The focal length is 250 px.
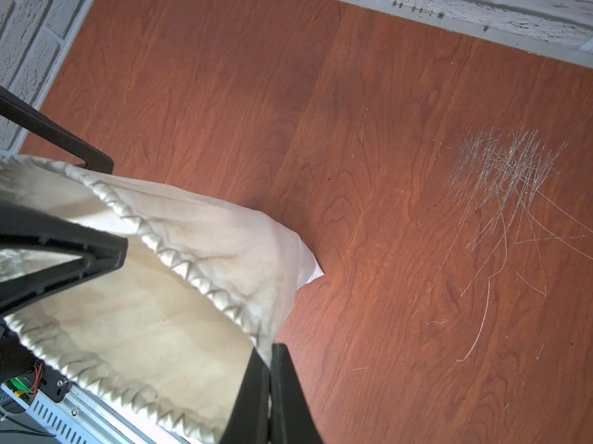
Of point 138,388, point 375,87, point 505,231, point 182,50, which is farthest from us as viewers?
point 182,50

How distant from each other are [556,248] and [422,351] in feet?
0.72

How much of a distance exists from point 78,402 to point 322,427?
1.308 ft

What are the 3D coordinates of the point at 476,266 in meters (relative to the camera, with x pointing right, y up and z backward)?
(0.249, -0.058, -0.378)

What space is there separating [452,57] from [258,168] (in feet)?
1.14

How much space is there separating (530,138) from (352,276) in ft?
1.03

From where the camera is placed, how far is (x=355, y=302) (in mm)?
381

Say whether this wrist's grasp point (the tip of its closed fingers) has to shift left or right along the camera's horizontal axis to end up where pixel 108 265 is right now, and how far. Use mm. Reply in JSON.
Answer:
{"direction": "left", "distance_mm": 79}

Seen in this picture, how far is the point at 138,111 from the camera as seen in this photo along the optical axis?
43.9 centimetres

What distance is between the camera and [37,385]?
376mm

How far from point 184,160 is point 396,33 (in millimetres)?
409

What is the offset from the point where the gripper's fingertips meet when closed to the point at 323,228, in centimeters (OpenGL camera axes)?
(4.8, 4.0, -30.0)

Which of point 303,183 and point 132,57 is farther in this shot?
point 132,57

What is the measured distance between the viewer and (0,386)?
0.37 meters

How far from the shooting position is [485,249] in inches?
14.93

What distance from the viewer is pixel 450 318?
0.37m

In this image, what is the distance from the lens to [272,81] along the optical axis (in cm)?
42.9

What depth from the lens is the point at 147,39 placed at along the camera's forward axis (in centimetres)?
45.6

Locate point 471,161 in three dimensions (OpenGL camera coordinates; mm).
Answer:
(255, 84, -394)

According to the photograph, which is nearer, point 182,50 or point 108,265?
point 108,265

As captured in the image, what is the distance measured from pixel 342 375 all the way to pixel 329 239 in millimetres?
183

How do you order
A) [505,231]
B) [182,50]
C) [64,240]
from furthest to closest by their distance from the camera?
[182,50] → [505,231] → [64,240]

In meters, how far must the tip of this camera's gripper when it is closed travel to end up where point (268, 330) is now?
0.02

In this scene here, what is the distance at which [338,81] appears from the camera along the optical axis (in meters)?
0.42

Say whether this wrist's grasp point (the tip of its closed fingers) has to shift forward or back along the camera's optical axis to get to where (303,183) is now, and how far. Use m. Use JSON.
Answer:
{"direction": "forward", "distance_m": 0.310}

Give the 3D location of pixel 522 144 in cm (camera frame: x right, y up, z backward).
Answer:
(32.2, 10.4, -39.3)

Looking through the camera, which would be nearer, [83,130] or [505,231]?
[505,231]
